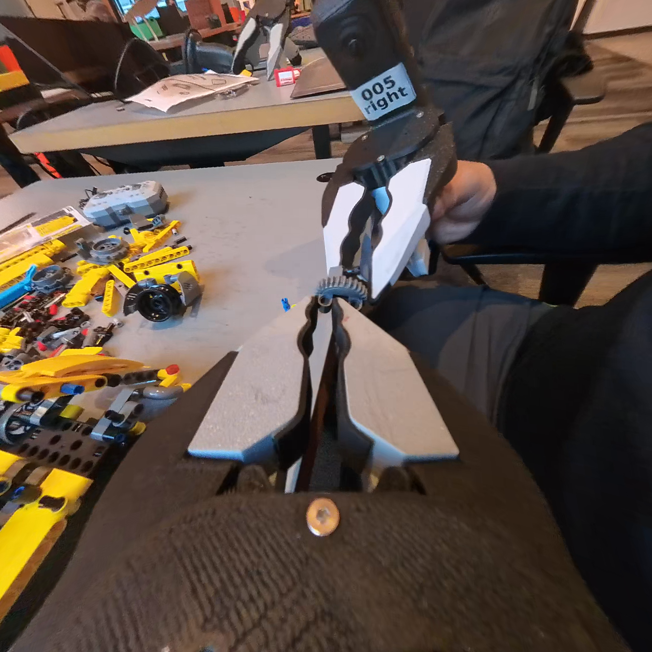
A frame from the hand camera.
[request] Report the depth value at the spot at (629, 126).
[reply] about 193.5 cm
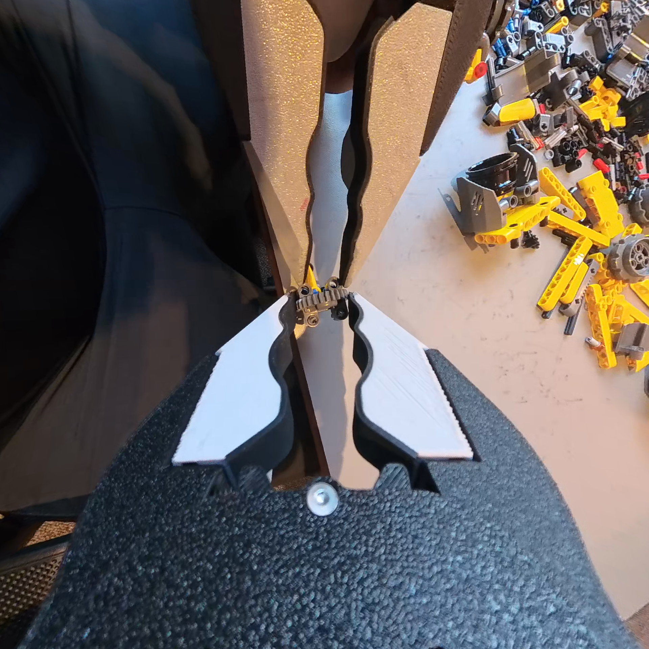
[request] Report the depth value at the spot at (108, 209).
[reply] about 22.4 cm
